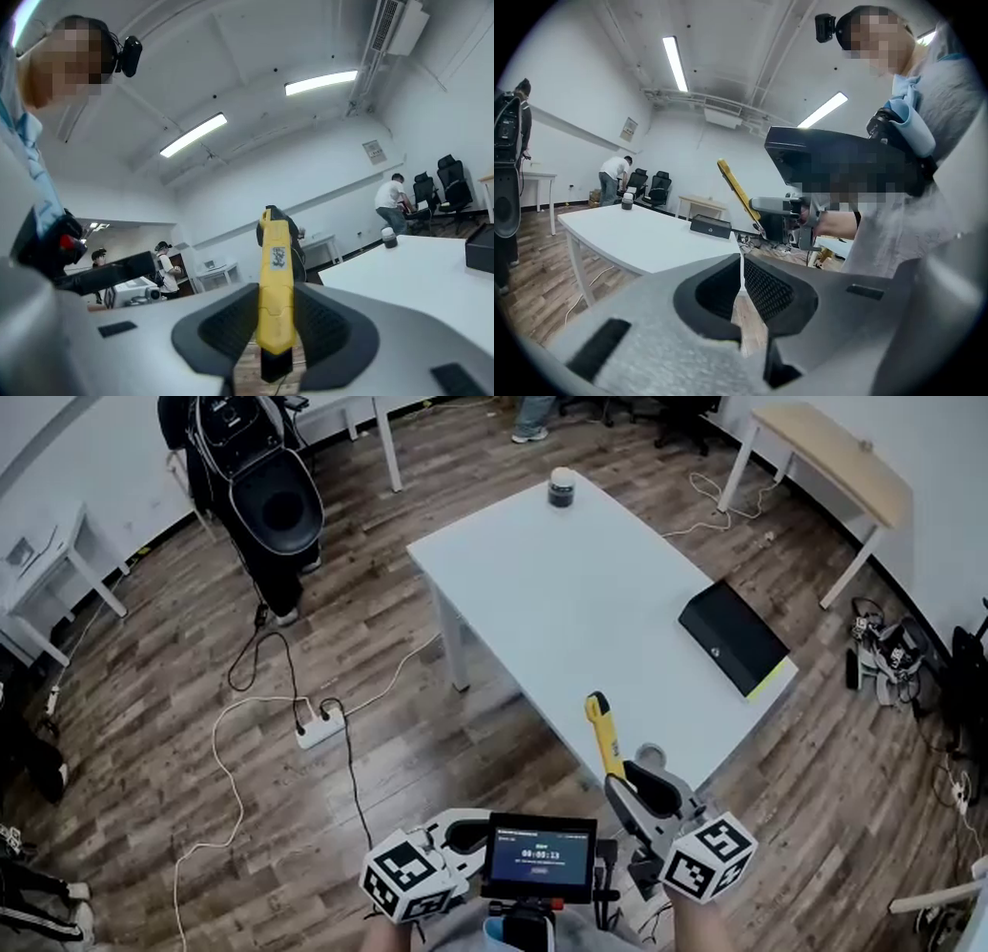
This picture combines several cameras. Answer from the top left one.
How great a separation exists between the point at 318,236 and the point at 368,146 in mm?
2455

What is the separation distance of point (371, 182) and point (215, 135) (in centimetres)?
354.6

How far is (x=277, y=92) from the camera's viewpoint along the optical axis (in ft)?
7.556

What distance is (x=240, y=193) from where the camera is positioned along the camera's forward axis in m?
3.342

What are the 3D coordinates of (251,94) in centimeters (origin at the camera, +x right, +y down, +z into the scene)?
(3.1, -181.9, 225.8)

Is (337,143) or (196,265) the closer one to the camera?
(337,143)

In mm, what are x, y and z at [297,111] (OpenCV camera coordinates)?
(994, -1856, 2711)

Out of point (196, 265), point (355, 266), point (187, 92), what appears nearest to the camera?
point (355, 266)

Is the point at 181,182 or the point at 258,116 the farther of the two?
the point at 181,182

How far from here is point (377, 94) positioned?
6.995 feet

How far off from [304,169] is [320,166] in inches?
14.47

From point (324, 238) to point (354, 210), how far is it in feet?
4.440

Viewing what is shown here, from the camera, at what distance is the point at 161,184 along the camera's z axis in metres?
3.521

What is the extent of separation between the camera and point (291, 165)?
3060mm

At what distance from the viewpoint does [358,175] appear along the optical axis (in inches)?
99.52

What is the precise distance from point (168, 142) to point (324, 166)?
3.238 m

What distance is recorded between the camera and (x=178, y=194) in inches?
154.81

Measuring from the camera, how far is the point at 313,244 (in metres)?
1.898

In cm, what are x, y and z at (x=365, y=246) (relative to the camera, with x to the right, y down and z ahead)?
(248.9, 100.8, 227.4)

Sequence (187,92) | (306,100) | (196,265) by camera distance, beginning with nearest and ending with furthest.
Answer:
(187,92), (306,100), (196,265)

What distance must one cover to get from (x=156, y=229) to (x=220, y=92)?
397.5cm

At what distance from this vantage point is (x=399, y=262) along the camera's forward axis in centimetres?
34.7
